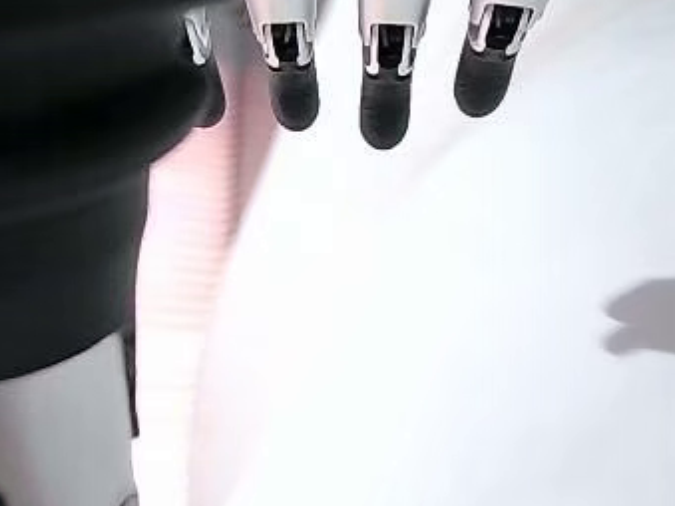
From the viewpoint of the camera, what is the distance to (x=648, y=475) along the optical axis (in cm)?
23.0

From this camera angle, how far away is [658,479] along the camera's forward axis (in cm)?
22.7

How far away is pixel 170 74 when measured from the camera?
0.061 m

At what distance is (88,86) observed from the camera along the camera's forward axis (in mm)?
55

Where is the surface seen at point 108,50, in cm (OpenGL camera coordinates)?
(-2.0, 1.7, -5.4)

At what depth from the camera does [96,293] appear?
0.209ft

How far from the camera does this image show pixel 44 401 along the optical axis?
0.217ft

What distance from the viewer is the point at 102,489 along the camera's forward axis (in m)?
0.076

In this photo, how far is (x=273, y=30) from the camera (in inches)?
6.41

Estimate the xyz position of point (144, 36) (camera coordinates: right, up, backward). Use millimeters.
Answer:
(-17, 19, -56)

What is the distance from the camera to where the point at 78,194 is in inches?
2.22

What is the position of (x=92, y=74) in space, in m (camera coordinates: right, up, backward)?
(-0.021, 0.015, -0.054)
